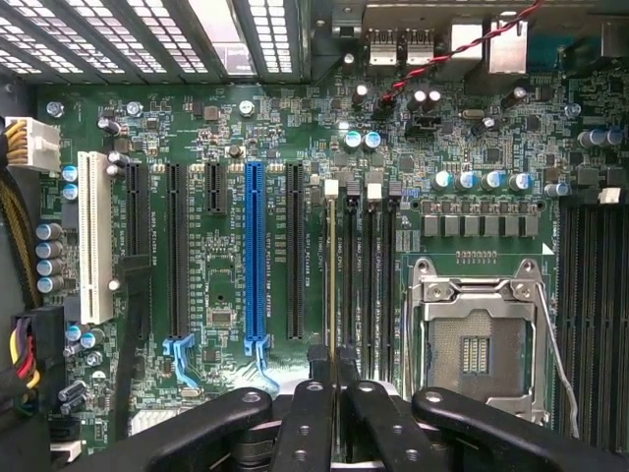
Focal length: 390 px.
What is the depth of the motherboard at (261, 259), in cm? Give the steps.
True span ≈ 26.5 cm
Endpoints: (60, 269), (559, 246)
Span in the image = √((559 − 60)² + (269 − 246)²) = 500 px
Distance = focal length × true span / span in the image = 390 × 26.5 / 500 = 20.7 cm
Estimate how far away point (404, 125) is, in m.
0.20
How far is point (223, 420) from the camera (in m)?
0.09
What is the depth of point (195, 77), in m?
0.19
